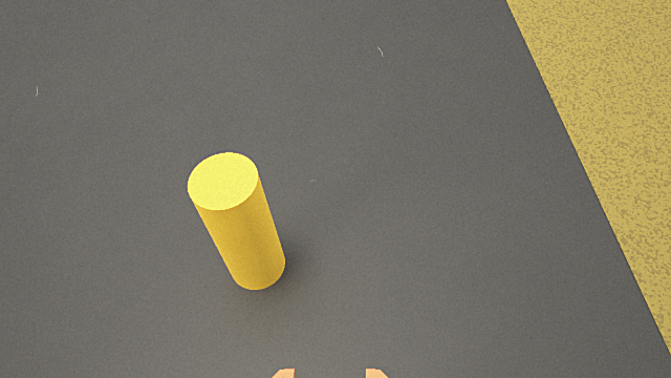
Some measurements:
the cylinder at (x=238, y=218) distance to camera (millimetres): 251
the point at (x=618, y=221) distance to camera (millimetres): 1130
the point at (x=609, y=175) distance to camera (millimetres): 1199
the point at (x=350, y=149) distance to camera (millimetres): 371
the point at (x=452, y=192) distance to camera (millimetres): 344
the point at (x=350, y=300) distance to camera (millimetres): 305
